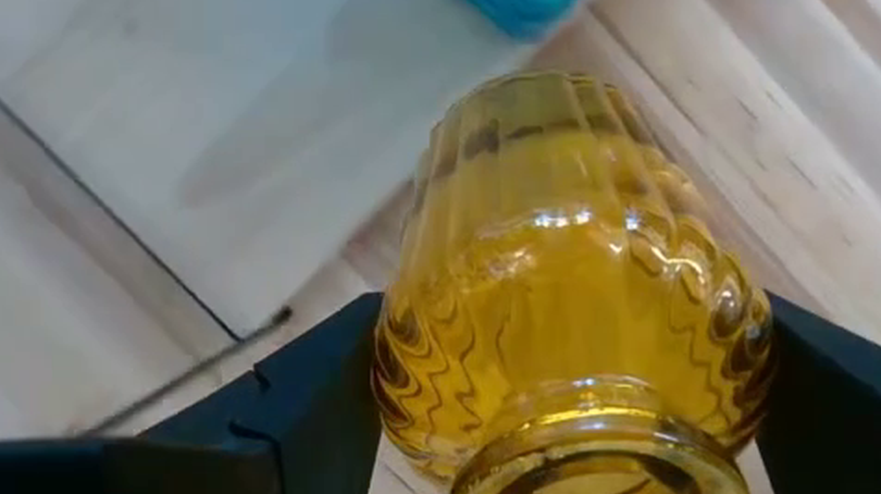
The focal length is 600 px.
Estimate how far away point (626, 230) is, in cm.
7.4
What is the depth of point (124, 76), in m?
0.258
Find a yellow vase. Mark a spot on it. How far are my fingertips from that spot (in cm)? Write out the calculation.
Where the fingertips would meet: pixel (560, 317), depth ~ 10.9 cm
Yellow vase: pixel (572, 369), depth ~ 7.4 cm
Forward = object depth - fingertip depth = 7.4 - 10.9 = -3.5 cm
Right of the fingertips ~ -0.2 cm
Down from the fingertips ~ 0.0 cm
Total distance = sqrt(forward**2 + right**2 + down**2) = sqrt((-3.5)**2 + (-0.2)**2 + 0.0**2) = 3.5 cm
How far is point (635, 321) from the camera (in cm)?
7.3
